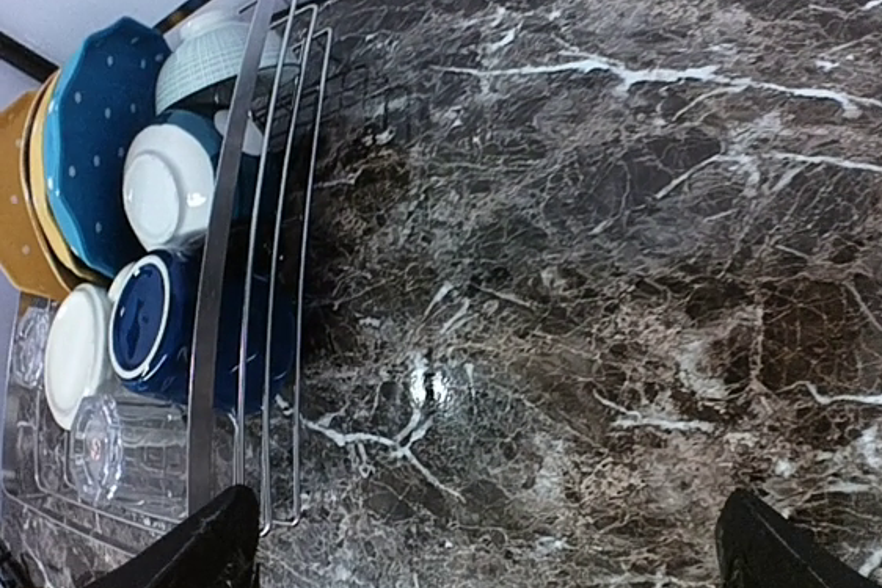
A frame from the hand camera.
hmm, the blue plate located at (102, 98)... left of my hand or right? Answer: left
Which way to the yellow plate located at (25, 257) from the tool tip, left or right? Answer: left
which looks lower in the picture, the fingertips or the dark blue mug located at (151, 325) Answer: the fingertips
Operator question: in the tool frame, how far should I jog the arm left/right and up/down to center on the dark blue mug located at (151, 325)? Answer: left: 6.9 inches and down: 1.9 inches
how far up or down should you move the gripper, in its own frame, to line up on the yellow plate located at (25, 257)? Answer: down: 2.0 inches
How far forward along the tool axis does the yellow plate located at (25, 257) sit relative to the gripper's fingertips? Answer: 8.8 inches
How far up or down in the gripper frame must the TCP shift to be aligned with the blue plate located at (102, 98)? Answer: up: 2.4 inches
